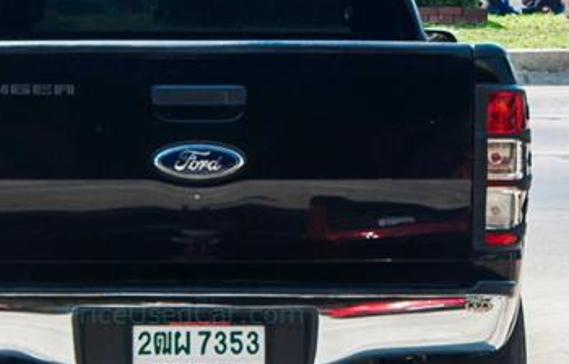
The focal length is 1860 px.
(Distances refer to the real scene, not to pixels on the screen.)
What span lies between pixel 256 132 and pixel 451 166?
52 centimetres

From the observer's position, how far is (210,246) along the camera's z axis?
191 inches

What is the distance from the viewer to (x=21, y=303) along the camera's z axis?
4789mm

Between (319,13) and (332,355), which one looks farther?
(319,13)

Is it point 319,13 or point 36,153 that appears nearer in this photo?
point 36,153

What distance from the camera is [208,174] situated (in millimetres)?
4845

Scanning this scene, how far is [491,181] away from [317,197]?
0.46 metres

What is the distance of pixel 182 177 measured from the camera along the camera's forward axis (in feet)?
15.9

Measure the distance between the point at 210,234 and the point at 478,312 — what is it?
73 centimetres

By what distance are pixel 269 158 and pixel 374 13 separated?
2.15 m

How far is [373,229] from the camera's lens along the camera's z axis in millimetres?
4885

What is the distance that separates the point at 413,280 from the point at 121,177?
813 mm

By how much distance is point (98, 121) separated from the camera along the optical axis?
4.84 m

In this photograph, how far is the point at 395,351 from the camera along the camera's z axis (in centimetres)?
489

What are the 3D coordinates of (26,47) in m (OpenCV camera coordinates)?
(-0.67, -0.35, 4.84)

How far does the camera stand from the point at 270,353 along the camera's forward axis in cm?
488

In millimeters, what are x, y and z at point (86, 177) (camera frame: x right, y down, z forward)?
(-515, -11, 4832)

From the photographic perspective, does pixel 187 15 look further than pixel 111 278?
Yes

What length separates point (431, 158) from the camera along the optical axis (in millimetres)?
4889

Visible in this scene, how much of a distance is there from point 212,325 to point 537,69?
2021cm

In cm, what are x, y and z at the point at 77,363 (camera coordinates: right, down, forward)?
(-54, 48, 484)
